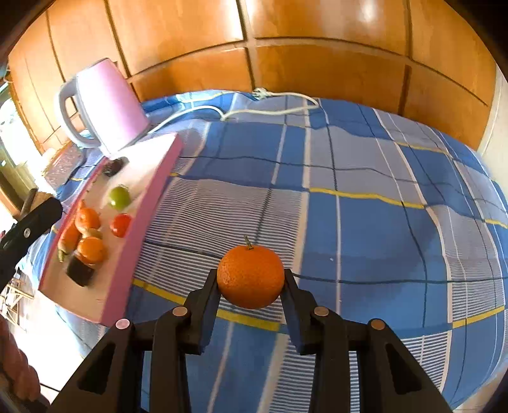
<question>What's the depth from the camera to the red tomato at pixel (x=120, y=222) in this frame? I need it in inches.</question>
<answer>7.6 inches.</answer>
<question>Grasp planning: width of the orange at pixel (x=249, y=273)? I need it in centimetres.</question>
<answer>3.7 centimetres.</answer>
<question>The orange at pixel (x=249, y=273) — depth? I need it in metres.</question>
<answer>0.097 metres.</answer>
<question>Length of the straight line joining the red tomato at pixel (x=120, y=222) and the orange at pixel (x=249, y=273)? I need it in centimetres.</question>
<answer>18.1 centimetres.</answer>
